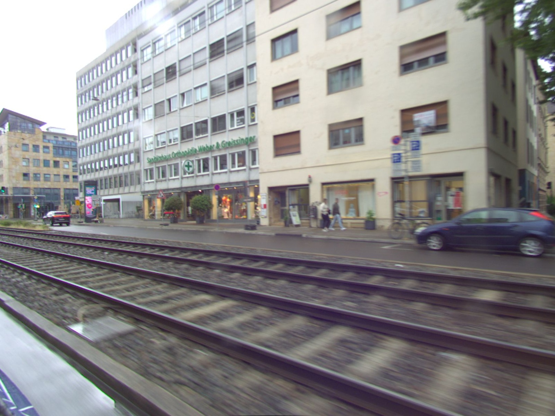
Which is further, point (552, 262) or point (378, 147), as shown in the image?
point (378, 147)

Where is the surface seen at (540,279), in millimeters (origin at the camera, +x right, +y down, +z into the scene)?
(4810, 1274, 6424)

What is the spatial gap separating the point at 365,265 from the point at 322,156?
13.6 m

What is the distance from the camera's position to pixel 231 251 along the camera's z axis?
38.5 feet

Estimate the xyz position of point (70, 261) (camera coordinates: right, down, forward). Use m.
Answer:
(-6.22, 1.57, 10.28)

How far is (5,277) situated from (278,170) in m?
17.1

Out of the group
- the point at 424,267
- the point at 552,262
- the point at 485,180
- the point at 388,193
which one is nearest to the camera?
the point at 424,267

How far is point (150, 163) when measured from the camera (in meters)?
36.7

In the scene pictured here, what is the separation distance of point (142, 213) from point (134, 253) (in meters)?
33.6

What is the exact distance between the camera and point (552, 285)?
6130mm

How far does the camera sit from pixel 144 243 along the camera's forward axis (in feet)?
51.6

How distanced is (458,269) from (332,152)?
14.1m

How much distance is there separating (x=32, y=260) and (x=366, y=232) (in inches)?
577

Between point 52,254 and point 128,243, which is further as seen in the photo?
point 128,243

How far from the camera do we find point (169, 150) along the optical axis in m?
34.7

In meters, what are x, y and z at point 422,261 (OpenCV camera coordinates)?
(3.94, 1.41, 9.50)

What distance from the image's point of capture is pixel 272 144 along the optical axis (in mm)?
23753

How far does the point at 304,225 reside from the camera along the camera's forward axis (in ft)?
73.5

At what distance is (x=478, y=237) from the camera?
36.2 feet

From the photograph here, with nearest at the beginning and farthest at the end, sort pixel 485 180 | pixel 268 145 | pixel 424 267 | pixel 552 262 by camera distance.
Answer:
pixel 424 267
pixel 552 262
pixel 485 180
pixel 268 145

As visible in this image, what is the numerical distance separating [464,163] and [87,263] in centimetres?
1591

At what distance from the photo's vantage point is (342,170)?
20.3 meters

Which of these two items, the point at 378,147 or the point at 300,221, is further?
the point at 300,221
